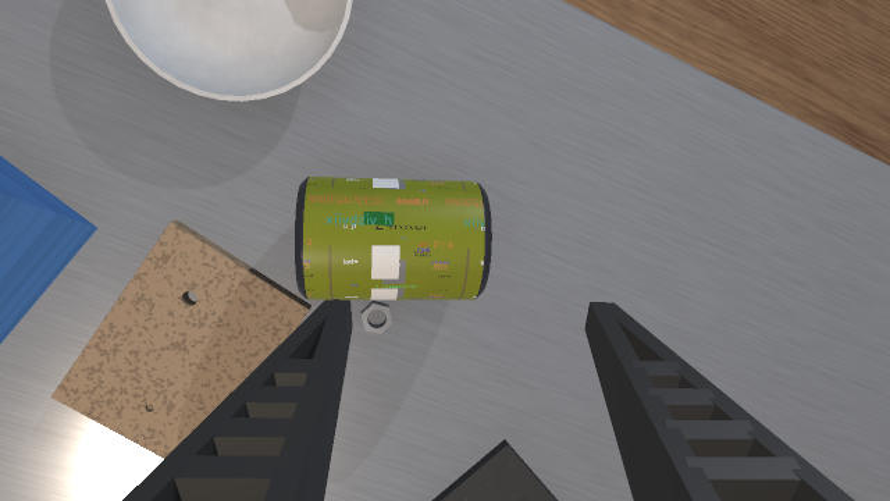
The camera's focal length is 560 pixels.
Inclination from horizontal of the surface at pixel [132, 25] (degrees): 52 deg
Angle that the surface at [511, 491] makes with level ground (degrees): 1 deg
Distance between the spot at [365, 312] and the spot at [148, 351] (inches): 5.5 inches
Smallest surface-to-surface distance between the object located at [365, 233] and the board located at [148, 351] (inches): 0.6 inches
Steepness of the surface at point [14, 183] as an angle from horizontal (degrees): 90 deg
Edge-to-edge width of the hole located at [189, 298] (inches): 0.4 inches
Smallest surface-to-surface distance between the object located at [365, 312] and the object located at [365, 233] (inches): 0.6 inches
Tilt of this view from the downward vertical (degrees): 11 deg
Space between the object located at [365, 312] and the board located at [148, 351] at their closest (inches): 1.3 inches
